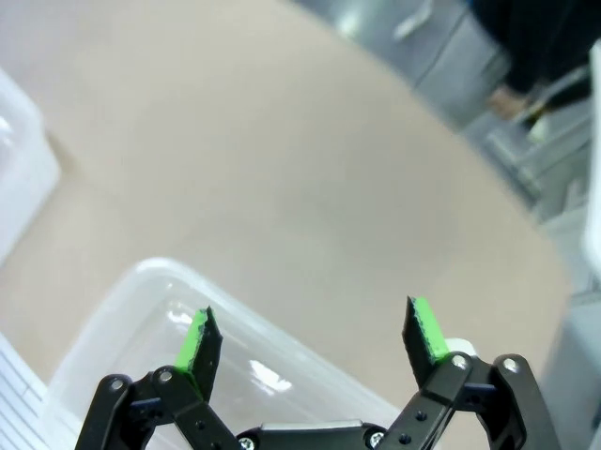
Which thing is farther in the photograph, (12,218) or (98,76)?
(98,76)

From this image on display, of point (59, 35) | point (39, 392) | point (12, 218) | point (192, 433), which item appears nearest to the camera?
point (192, 433)

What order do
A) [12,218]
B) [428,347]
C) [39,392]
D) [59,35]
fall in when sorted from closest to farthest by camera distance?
[428,347]
[39,392]
[12,218]
[59,35]

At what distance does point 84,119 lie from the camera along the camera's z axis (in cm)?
35.0

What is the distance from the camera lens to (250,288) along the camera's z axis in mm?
356

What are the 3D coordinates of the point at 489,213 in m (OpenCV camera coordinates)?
(0.287, -0.028, 0.464)

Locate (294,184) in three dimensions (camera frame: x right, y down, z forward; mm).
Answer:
(-8, -55, 394)

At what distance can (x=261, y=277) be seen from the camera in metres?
0.36

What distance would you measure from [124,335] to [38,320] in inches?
4.27

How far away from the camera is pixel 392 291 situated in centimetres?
39.4

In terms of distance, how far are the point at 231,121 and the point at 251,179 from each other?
0.08m

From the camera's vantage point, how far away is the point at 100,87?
14.32 inches

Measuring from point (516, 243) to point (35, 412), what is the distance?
2.276 ft

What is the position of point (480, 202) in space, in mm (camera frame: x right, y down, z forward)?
(269, -43, 463)

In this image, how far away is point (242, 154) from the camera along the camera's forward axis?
0.39 meters

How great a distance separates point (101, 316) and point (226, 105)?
287 mm

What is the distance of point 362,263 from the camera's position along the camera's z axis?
0.39m

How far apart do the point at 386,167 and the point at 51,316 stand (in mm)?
444

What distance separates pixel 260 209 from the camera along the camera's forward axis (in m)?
0.38

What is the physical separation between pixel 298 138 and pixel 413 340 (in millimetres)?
331

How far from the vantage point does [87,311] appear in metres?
0.30

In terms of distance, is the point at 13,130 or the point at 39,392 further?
the point at 13,130
